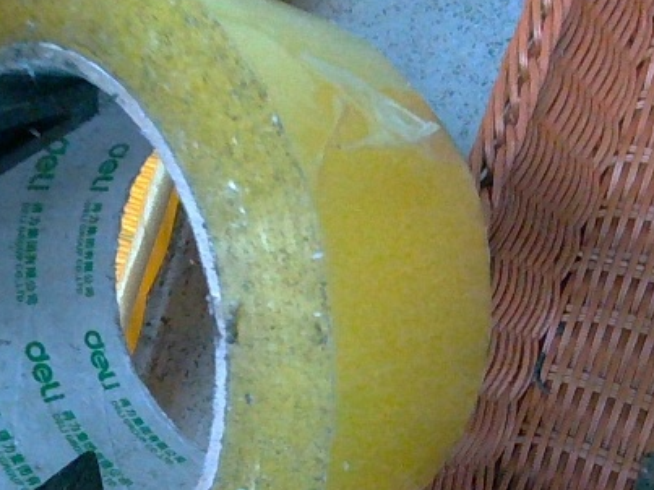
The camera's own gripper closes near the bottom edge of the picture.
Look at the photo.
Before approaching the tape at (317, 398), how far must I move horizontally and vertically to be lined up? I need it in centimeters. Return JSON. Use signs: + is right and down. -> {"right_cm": -0.6, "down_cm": -2.5}
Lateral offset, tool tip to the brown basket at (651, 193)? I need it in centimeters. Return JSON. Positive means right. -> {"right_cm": 11.4}
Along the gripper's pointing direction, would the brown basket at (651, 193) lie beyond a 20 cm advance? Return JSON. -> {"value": false}
